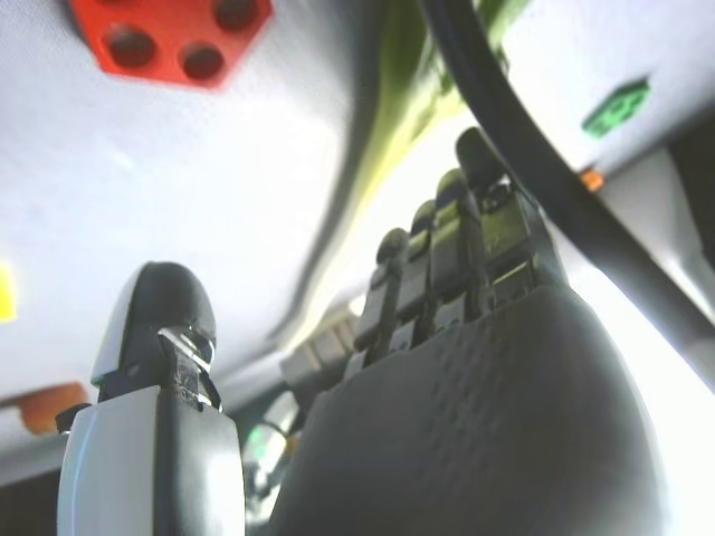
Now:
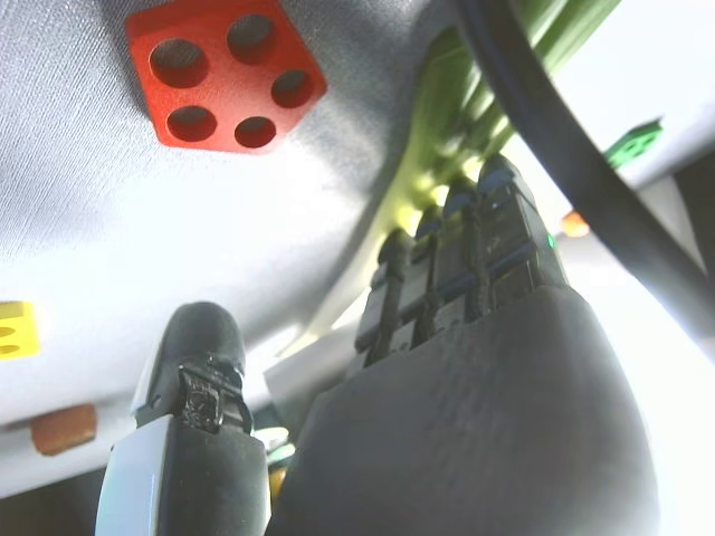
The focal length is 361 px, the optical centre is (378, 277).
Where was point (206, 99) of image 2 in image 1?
[141, 18]
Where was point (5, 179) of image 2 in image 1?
out of view
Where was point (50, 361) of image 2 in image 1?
[26, 329]
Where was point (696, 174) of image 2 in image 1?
[693, 145]
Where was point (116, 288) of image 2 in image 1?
[82, 246]
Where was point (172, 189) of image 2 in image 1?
[124, 130]
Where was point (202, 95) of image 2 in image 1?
[137, 13]
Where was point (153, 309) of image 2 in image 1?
[126, 273]
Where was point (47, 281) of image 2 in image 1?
[8, 235]
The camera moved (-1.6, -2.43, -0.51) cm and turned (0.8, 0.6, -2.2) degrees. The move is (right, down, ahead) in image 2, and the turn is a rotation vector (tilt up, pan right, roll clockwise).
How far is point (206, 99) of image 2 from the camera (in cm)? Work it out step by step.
In image 1: (141, 18)
Lens distortion: small
Without the rotation = (141, 18) rotated by (-0.8, -0.6, 2.2) degrees = (148, 15)
Parallax in y = 15 - 99 = -84 px
Pixels from centre = 15 - 277 = -262 px
Depth = (focal length * move down - pixels from centre * move ahead) / parallax = (361 * (-2.43) - (-262) * (-0.51)) / (-84) = (-877.23 - 133.62) / (-84) = -1010.85 / (-84) = 12.0 cm
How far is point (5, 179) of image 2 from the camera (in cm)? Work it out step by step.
In image 1: out of view, so can't triangulate
Depth ~ 11.3 cm
